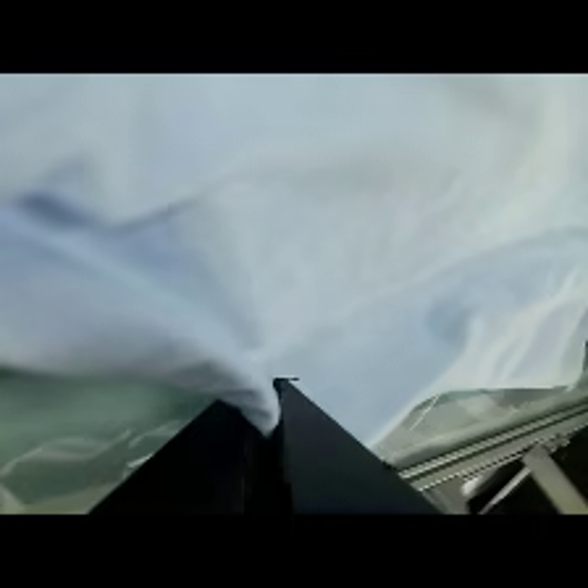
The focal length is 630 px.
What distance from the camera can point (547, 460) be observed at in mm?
487

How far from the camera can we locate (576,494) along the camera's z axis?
0.469 metres
